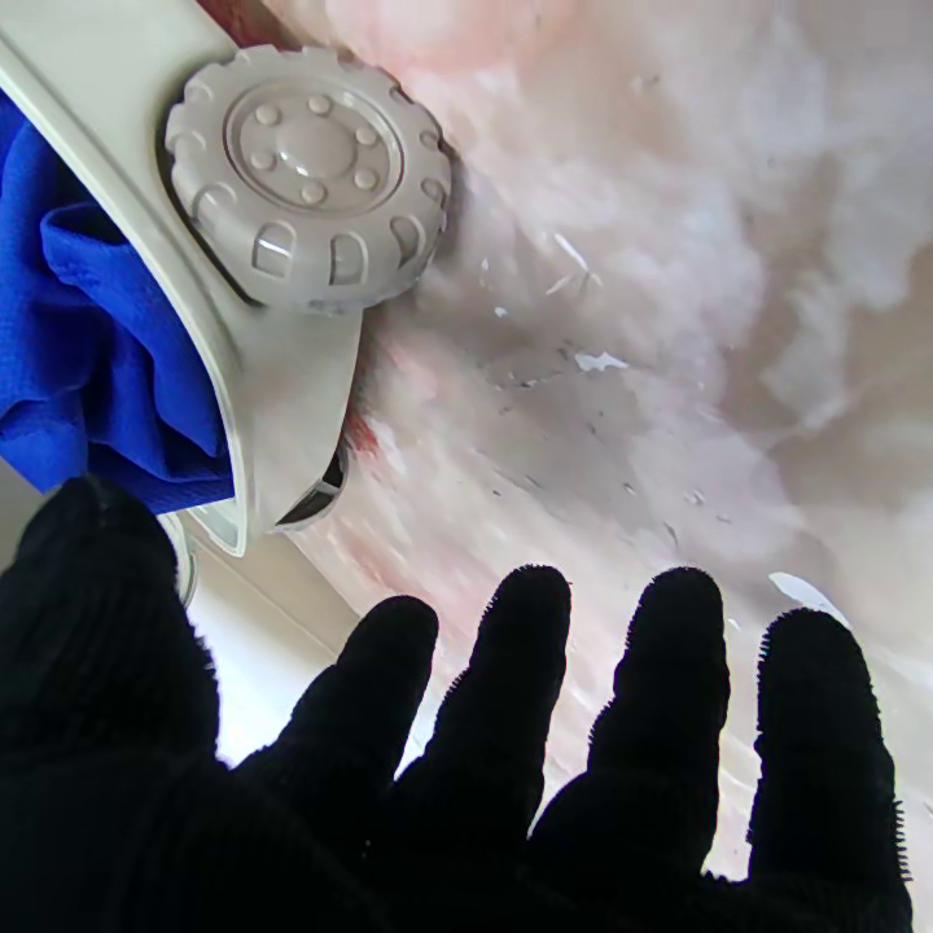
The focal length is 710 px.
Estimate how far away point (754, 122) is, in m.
0.106
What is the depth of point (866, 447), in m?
0.126
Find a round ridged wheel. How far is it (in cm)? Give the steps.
Location: (312, 176)
Opposite edges: (171, 176), (451, 183)
Span in the image = √((451 - 171)² + (183 - 176)²) = 280 px
Physical span ≈ 5.6 cm
Distance = focal length × physical span / span in the image = 710 × 5.6 / 280 = 14.2 cm
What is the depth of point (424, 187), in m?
0.145
